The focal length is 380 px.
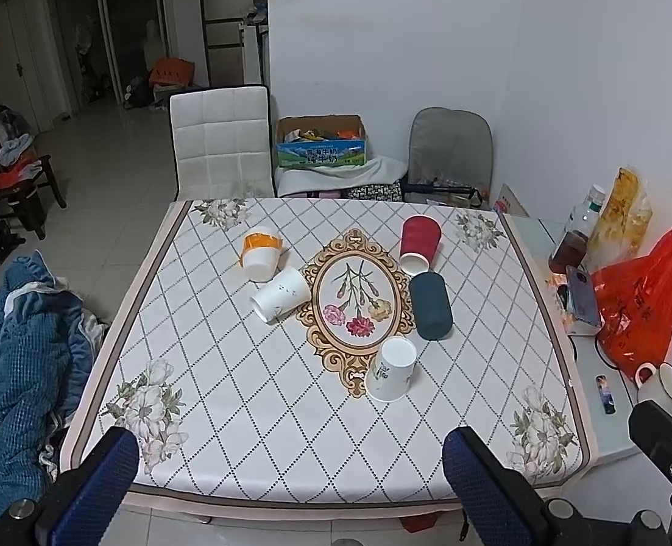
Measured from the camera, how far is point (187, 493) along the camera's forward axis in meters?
0.43

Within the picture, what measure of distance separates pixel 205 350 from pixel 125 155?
289.8 cm

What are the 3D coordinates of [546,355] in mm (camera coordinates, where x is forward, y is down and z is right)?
(648, 148, 425)

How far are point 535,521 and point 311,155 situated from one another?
4.762 feet

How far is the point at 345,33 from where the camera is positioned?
4.190 feet

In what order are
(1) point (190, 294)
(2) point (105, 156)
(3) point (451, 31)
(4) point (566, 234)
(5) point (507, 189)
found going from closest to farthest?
(1) point (190, 294) < (4) point (566, 234) < (3) point (451, 31) < (5) point (507, 189) < (2) point (105, 156)

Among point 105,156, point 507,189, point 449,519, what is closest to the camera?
point 449,519

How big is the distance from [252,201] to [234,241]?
0.17 meters

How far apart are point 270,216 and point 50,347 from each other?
2.426 feet

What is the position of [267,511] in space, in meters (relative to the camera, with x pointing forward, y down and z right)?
(0.454, 0.343, -0.092)

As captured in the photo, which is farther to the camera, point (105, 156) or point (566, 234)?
point (105, 156)

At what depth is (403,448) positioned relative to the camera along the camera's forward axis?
0.50 meters

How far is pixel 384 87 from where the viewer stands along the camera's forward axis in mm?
1441

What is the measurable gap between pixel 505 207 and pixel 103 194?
2.52 metres

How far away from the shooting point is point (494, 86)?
1.39 meters

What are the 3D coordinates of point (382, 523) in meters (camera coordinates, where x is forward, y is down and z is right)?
(1.014, 0.803, 0.178)

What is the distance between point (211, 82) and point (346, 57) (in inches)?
119.94

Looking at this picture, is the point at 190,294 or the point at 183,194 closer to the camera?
the point at 190,294

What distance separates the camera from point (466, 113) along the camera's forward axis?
4.887 feet

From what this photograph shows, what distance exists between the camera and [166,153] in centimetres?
272.4

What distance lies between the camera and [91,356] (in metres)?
0.96

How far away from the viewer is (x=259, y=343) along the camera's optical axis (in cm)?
61.6

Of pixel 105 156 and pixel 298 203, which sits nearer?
pixel 298 203
